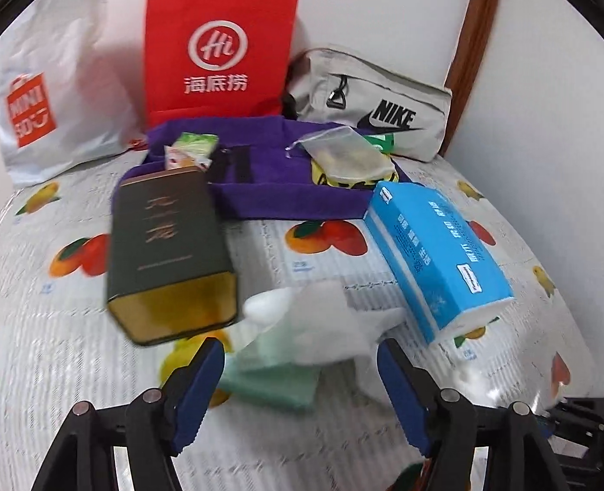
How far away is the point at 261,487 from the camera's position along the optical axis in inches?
4.06

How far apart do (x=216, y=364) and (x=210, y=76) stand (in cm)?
40.3

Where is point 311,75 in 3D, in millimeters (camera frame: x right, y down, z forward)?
(17, -295, 394)

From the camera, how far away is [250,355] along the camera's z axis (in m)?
0.14

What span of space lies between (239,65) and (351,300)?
14.61 inches

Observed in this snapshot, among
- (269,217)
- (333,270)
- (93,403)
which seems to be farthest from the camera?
(269,217)

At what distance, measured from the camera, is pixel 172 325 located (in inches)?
5.91

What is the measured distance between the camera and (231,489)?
99mm

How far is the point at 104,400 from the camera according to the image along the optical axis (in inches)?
4.56

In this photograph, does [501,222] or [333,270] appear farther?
[501,222]

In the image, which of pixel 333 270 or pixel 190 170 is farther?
pixel 333 270

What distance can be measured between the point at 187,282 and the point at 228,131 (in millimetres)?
309

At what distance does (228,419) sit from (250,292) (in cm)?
9.8

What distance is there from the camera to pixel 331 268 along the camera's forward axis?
237mm

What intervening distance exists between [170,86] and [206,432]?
1.424 ft

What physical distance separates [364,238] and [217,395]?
204 millimetres

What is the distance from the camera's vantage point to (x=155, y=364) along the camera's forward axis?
0.477ft

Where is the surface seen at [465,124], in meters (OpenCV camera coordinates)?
(0.458, -0.356, 0.595)

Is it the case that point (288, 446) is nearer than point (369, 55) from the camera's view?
Yes

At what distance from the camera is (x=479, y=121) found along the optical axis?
549 mm

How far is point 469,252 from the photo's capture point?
19.7 cm

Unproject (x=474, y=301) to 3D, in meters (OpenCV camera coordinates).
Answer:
(0.126, 0.038, 0.163)

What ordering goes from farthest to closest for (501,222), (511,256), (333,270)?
(501,222) > (511,256) > (333,270)
